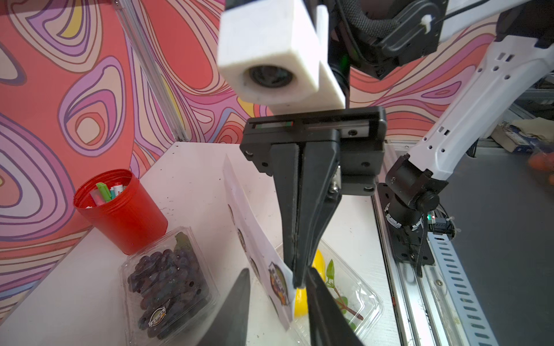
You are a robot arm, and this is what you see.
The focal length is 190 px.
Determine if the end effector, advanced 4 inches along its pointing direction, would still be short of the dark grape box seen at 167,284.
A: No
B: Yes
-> B
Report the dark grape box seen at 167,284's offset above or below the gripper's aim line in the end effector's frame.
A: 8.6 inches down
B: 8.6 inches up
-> A
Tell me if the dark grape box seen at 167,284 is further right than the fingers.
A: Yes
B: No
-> B
